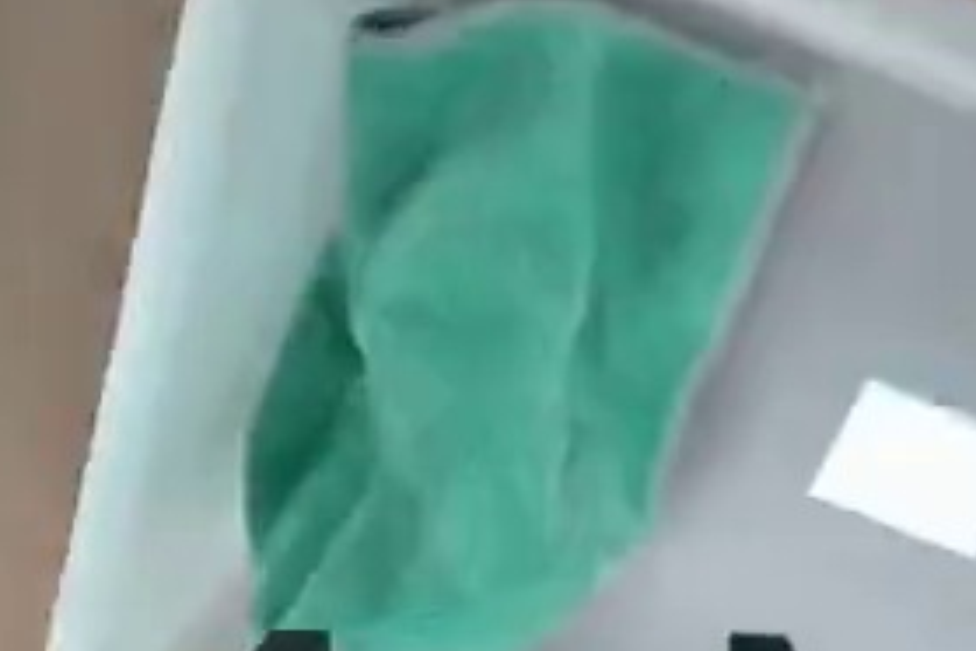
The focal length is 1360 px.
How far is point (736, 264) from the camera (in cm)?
31.1
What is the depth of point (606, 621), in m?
0.376
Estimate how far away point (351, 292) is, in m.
0.285
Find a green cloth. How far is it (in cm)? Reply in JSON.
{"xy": [571, 176], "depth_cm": 29.1}
